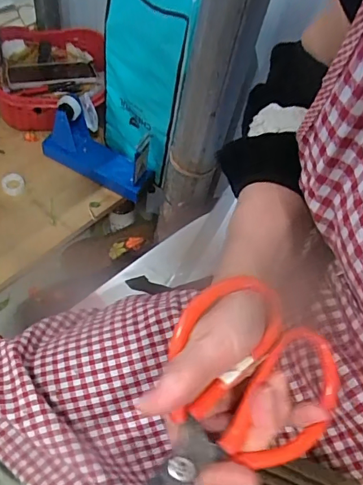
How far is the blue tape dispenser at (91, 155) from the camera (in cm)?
76.6
